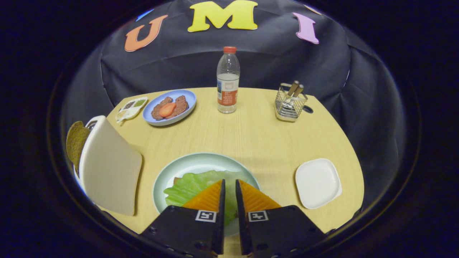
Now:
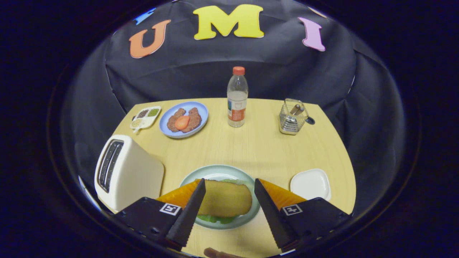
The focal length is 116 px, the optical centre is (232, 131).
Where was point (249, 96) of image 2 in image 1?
[241, 87]
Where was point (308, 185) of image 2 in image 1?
[315, 176]
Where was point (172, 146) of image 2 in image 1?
[154, 135]
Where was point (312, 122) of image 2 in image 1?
[310, 111]
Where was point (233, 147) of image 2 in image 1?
[224, 134]
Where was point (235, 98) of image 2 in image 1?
[225, 78]
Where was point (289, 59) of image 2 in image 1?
[283, 50]
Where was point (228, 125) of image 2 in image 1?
[218, 111]
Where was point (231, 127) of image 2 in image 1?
[222, 114]
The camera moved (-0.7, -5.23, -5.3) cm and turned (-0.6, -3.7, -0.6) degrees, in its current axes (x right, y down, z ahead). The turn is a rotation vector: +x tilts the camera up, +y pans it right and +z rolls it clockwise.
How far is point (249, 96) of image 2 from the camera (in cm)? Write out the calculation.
In image 1: (241, 87)
Lens distortion: too large to triangulate
Depth ≈ 68.7 cm
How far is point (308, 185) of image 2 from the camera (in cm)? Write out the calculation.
In image 1: (315, 176)
Lens distortion: too large to triangulate
Depth ≈ 25.4 cm
